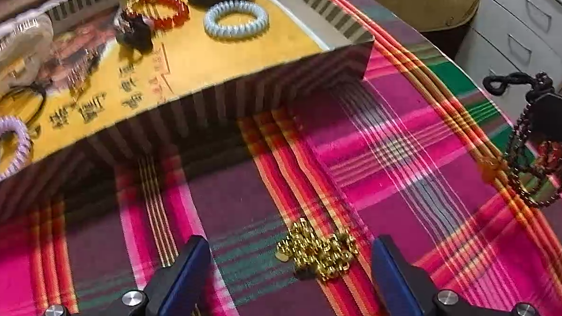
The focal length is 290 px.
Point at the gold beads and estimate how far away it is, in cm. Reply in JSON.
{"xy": [317, 252], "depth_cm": 12.4}
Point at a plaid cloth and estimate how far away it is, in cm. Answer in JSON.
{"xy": [319, 162], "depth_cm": 15.3}
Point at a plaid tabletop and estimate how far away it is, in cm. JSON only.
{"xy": [390, 134], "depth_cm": 16.8}
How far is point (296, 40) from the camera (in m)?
0.21
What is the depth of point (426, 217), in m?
0.14
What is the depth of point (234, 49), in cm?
20.0
